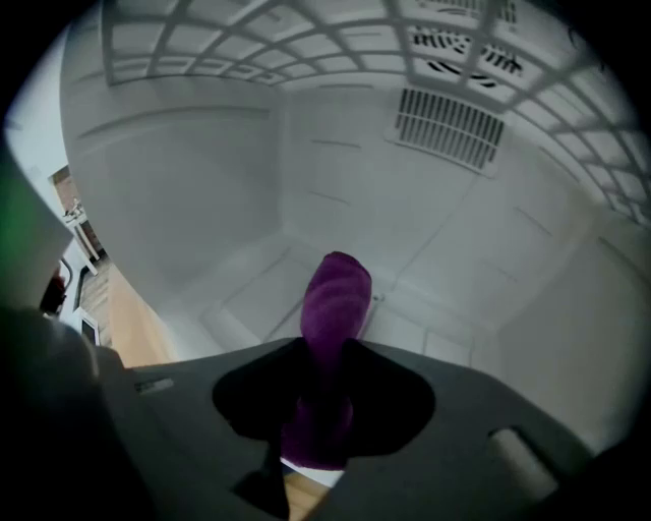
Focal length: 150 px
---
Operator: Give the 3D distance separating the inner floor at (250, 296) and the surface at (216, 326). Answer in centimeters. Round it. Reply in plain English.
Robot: Close to 5 cm.
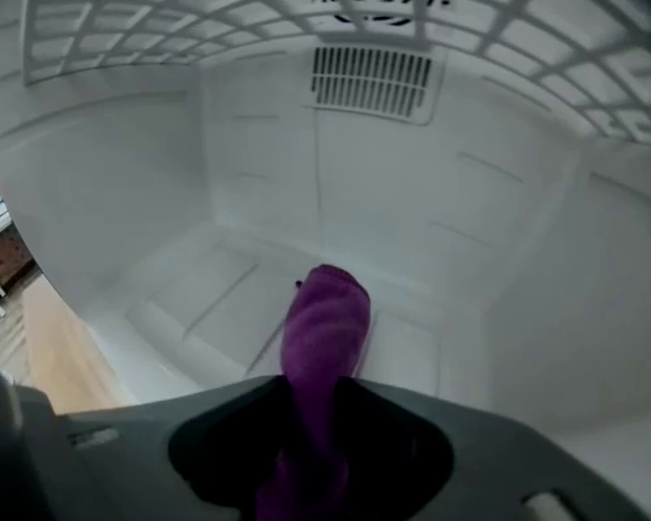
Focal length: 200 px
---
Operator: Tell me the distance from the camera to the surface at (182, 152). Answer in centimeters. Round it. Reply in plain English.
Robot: Looks like 17 cm.
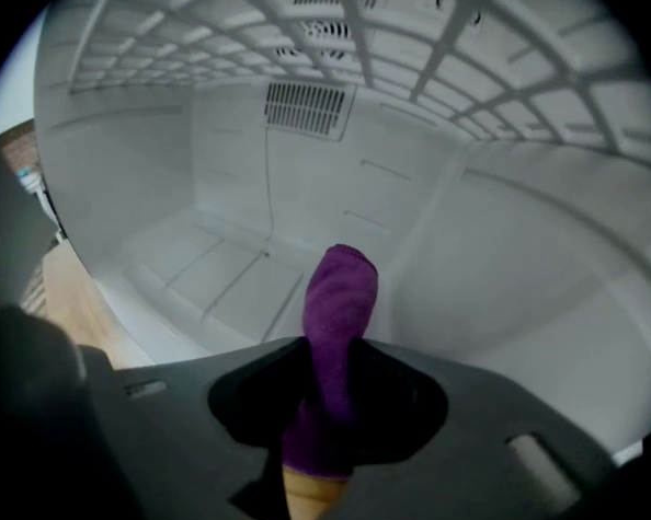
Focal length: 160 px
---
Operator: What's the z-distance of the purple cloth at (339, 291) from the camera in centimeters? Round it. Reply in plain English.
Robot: 11 cm, roughly.
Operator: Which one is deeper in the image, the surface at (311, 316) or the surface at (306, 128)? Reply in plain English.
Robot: I'd go with the surface at (306, 128).
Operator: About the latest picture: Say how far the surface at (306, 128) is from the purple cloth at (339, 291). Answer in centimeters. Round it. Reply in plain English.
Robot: Around 16 cm, point to point.
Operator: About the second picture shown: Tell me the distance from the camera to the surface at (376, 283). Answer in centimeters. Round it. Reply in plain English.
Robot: It's 19 cm away.
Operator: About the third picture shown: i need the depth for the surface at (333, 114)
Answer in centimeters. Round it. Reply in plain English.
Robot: Somewhere near 13 cm.
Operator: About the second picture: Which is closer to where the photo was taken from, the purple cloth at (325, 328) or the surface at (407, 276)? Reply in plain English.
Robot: That's the purple cloth at (325, 328).
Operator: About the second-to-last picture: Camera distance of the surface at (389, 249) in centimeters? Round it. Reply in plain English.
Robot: 18 cm from the camera.
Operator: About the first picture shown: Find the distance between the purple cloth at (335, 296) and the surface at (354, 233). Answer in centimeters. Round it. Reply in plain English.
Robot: Close to 9 cm.
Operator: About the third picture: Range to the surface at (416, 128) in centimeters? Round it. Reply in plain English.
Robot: I'd estimate 12 cm.
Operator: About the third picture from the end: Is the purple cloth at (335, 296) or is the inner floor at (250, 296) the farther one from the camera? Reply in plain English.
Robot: The inner floor is further away.
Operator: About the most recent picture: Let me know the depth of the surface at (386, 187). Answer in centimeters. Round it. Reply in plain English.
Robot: Approximately 16 cm.
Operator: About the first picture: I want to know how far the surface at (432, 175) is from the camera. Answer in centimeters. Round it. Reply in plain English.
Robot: Roughly 11 cm.
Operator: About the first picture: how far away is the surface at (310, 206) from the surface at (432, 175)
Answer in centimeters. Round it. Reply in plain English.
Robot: I get 13 cm.
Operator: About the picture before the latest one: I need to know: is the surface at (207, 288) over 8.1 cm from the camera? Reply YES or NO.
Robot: YES
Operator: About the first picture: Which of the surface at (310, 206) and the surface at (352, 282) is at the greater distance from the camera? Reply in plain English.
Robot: The surface at (310, 206).
